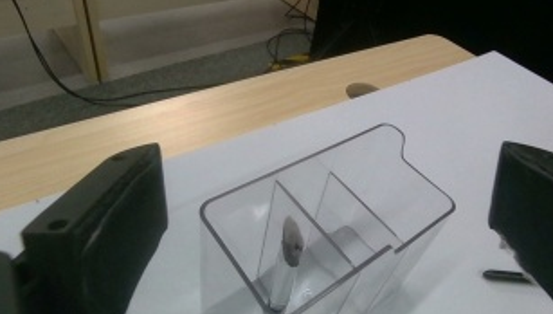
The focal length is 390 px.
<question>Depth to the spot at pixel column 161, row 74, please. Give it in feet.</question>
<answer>5.2 ft</answer>
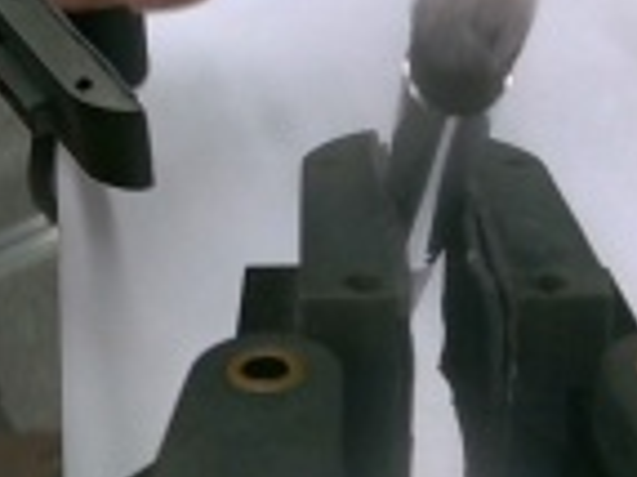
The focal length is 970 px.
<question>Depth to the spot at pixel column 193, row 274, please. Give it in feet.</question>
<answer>1.1 ft</answer>
